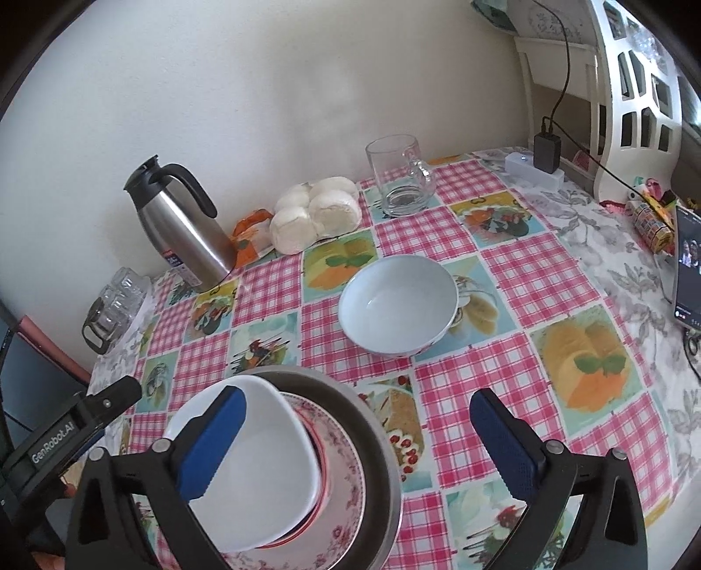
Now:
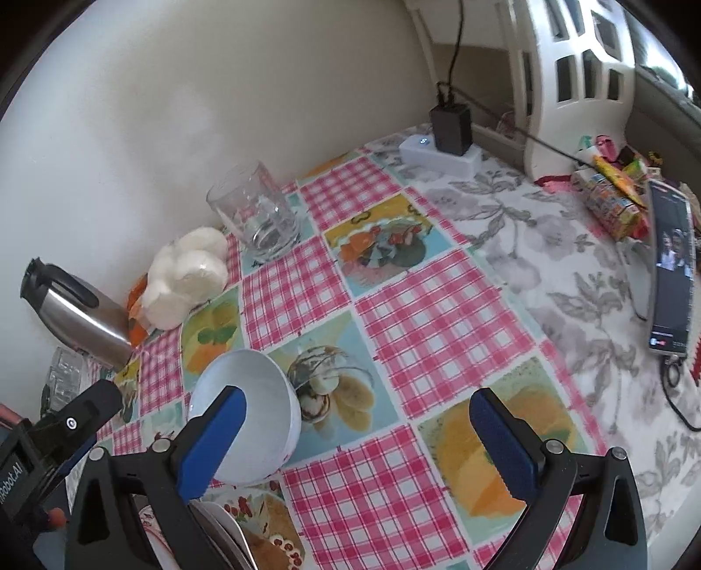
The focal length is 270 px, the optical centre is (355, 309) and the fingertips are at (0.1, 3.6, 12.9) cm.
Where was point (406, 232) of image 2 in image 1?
[514, 216]
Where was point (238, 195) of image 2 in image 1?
[398, 155]
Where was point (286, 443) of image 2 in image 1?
[440, 328]
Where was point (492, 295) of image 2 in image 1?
[572, 263]
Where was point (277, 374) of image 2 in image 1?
[443, 275]
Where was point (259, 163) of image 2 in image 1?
[414, 138]
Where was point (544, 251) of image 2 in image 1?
[605, 246]
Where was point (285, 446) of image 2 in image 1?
[437, 332]
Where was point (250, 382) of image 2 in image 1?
[409, 282]
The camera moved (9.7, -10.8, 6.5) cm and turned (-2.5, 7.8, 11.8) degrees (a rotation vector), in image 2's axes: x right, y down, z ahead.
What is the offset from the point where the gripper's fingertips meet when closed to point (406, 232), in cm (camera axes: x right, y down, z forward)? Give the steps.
Same point in image 1: (514, 216)
Lens distortion: too large to triangulate
Depth by eye: about 28.3 cm
Right of the camera: about 5.6 cm
Down from the camera: about -8.4 cm
Offset = (right, down, depth) - fingertips = (5.6, -8.4, 28.3) - (0.1, 3.6, 12.9) = (5.5, -12.0, 15.4) cm
Between the fingers? no
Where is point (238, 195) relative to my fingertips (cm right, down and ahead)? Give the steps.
Same point in image 1: (398, 155)
Lens distortion: too large to triangulate
Depth by eye: about 24.8 cm
Right of the camera: about -12.4 cm
Down from the camera: about -12.0 cm
Offset = (right, down, depth) - fingertips = (-12.4, -12.0, 24.8) - (0.1, 3.6, 12.9) = (-12.5, -15.6, 11.9) cm
Between the fingers? no
